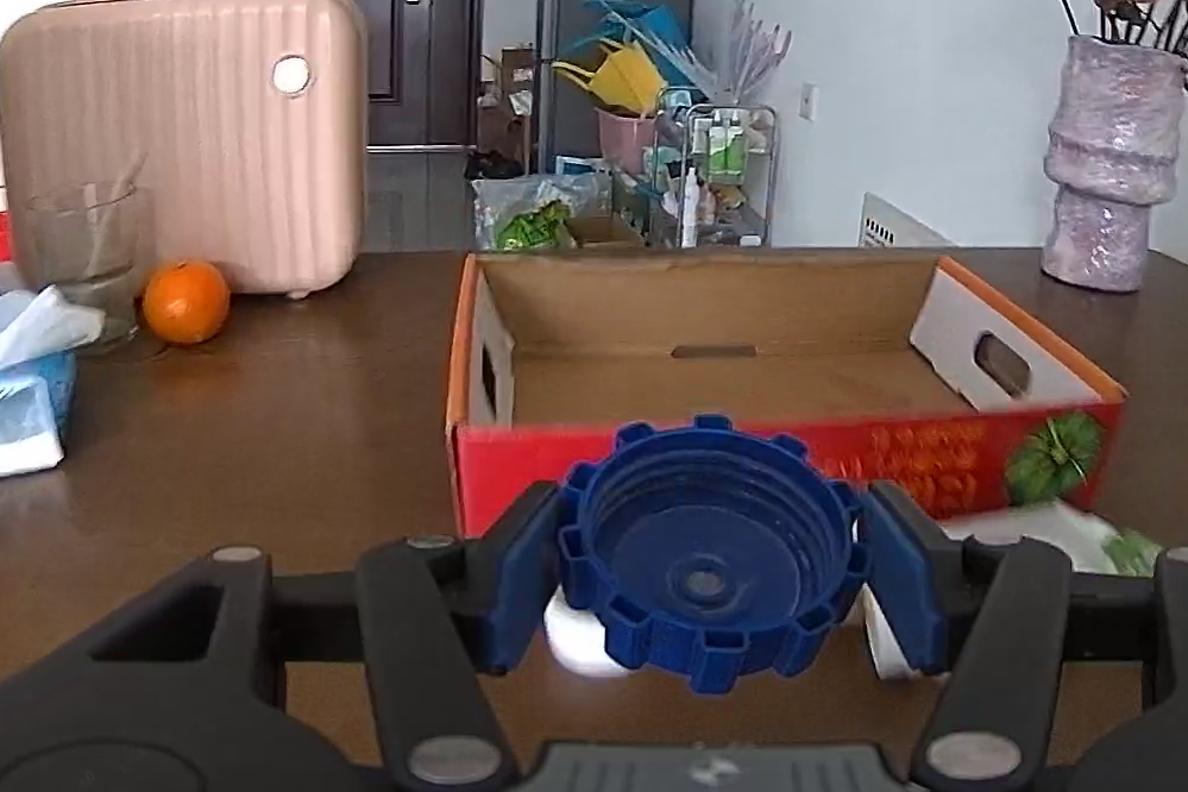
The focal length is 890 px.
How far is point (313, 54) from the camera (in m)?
0.567
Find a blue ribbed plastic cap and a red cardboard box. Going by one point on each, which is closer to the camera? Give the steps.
Blue ribbed plastic cap: pixel (712, 553), depth: about 14.3 cm
Red cardboard box: pixel (898, 365), depth: about 60.5 cm
Compare the depths: 14.3 < 60.5
Answer: blue ribbed plastic cap
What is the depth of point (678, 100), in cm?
252.1
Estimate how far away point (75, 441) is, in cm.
40.4
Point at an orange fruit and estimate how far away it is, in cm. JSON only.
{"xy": [184, 300], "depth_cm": 52.2}
